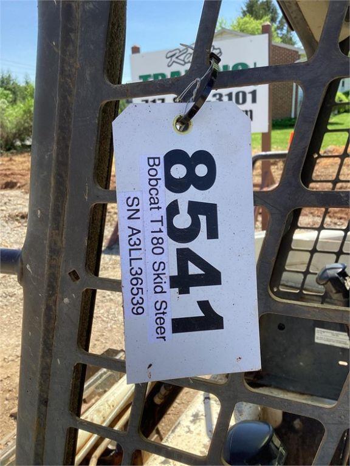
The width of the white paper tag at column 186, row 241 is 7.4 cm.
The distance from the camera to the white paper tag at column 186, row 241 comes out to 35.5 cm.
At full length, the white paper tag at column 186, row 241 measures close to 15.3 cm.
